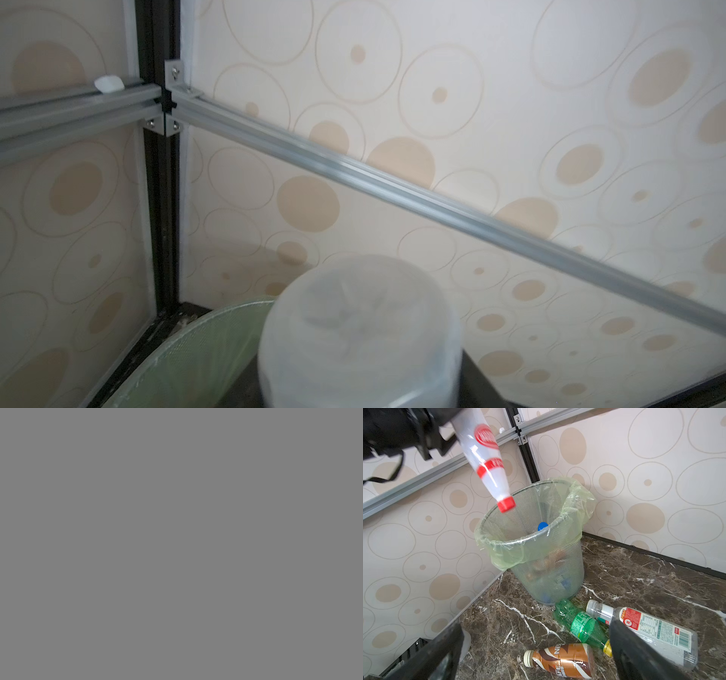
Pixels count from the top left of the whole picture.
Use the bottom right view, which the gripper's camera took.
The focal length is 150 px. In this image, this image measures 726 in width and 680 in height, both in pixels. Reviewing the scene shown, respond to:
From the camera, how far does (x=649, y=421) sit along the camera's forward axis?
0.354m

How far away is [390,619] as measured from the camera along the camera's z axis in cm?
47.0

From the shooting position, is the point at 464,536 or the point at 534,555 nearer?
the point at 534,555

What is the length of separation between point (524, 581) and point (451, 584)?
0.349 meters

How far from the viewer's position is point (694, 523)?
1.384ft

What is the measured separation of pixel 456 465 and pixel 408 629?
0.561 meters

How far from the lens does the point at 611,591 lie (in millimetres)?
467

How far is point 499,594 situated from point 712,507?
0.655 m

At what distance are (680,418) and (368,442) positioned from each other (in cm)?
52.2

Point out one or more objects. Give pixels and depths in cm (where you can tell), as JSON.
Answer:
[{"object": "brown bottle", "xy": [561, 660], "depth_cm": 33.0}, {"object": "green bottle", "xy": [579, 625], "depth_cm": 36.7}, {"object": "clear red-labelled bottle", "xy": [656, 629]}]

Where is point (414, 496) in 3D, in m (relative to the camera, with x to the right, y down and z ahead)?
(-0.393, -0.133, 0.434)

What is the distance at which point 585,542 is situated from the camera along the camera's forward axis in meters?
0.641

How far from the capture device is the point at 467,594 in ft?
2.090

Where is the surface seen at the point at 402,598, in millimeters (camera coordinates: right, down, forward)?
(-476, 171, 478)

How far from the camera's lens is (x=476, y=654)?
17.62 inches

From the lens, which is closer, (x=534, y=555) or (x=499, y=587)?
(x=534, y=555)

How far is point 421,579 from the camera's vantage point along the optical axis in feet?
1.649

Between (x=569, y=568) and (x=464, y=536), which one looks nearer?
(x=569, y=568)
